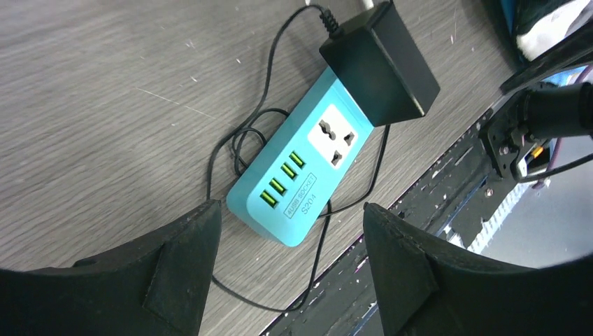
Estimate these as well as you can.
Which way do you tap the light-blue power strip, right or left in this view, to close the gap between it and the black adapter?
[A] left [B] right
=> [B]
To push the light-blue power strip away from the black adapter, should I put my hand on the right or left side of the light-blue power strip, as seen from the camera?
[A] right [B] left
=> [A]
